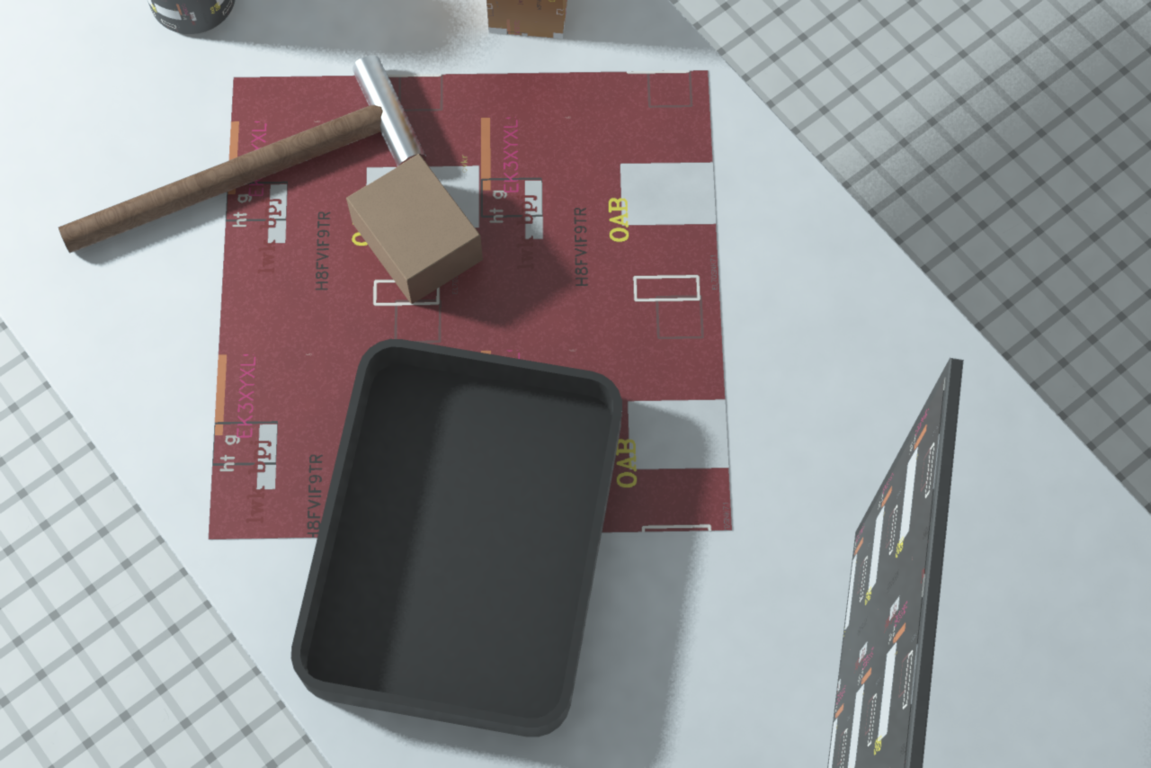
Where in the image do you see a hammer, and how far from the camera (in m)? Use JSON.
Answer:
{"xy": [262, 161], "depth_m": 1.589}

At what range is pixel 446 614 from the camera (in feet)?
4.814

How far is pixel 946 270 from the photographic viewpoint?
2.280 meters

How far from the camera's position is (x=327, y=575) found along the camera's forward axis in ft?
4.851

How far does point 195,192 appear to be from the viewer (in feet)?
5.186

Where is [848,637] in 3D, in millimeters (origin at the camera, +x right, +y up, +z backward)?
(196, -182, -1294)

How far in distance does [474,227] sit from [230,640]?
0.783m

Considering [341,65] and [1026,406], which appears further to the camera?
[341,65]

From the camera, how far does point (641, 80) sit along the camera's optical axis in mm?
1648

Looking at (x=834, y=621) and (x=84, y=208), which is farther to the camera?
(x=84, y=208)

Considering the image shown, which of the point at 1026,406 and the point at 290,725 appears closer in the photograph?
the point at 1026,406

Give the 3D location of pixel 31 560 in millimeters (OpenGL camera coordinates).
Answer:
(-646, -210, -2140)

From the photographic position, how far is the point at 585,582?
1436mm

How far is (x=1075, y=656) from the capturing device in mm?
1462

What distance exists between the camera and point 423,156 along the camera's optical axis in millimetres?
1600

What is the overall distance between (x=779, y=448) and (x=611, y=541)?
0.165 m

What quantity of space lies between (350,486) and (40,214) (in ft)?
1.255

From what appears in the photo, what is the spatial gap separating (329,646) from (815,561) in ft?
1.325

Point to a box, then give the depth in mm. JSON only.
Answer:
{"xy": [415, 228], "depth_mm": 1536}
